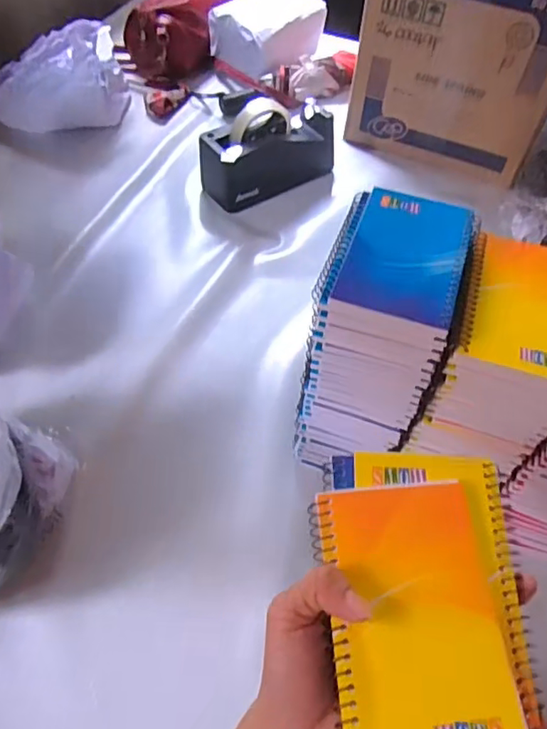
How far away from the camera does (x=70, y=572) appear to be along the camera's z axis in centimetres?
51.8

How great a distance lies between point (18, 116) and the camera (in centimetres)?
83.9

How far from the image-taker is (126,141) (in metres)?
0.903

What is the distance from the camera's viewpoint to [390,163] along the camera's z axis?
893 mm

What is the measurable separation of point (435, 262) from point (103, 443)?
38.1cm

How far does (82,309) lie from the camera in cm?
69.3

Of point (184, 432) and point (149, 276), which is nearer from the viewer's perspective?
point (184, 432)

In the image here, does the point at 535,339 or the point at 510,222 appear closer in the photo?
the point at 535,339

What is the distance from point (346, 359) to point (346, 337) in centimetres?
2.6

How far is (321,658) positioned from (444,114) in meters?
0.767

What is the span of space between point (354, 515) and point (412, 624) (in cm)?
6.0

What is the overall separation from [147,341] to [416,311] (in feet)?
1.283

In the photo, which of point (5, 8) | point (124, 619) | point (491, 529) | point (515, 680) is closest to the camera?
point (515, 680)

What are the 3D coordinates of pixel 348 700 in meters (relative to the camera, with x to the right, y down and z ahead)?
(0.035, 0.155, 0.263)

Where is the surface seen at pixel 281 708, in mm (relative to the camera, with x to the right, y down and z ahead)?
(4, 167, 276)

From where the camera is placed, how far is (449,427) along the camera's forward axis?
0.505 meters

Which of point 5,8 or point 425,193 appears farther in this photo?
point 5,8

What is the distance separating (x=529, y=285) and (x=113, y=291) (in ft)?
1.590

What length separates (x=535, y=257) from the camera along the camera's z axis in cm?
43.0

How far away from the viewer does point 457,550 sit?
0.297 metres

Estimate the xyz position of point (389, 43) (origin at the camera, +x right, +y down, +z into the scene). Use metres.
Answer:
(0.158, -0.437, 0.769)

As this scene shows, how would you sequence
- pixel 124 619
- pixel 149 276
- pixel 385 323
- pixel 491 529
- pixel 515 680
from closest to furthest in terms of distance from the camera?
pixel 515 680 → pixel 491 529 → pixel 385 323 → pixel 124 619 → pixel 149 276

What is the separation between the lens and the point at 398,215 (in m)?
0.436
